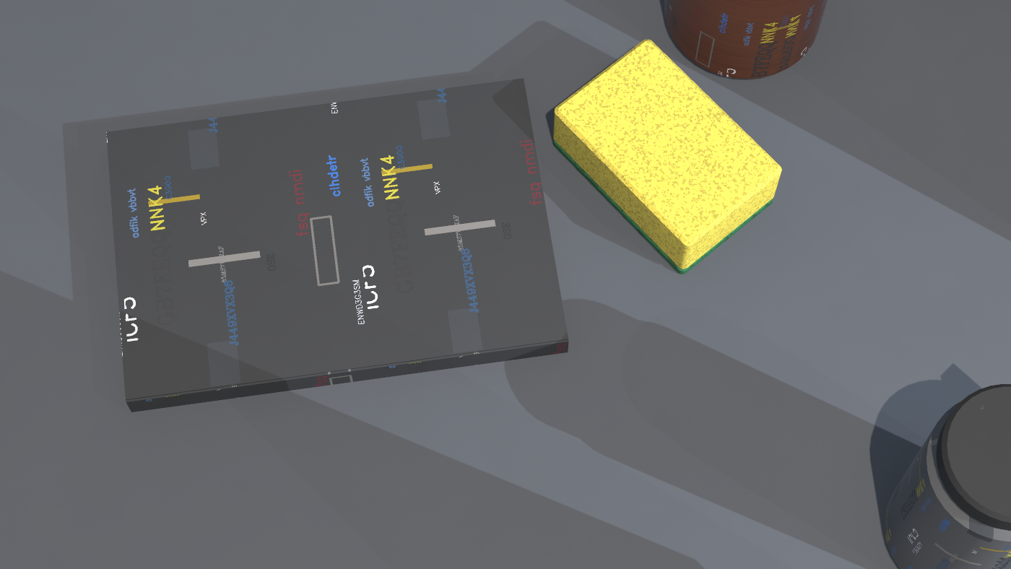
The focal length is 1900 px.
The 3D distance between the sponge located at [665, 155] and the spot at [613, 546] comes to 7.9 inches.
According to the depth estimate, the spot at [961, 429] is 32.2 inches from the camera.
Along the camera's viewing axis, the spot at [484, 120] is 39.5 inches out.
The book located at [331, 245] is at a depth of 38.4 inches.
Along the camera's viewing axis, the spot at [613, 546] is 36.5 inches out.
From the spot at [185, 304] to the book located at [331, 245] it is 3.1 inches.
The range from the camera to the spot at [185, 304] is 37.8 inches.
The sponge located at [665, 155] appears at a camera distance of 38.2 inches.
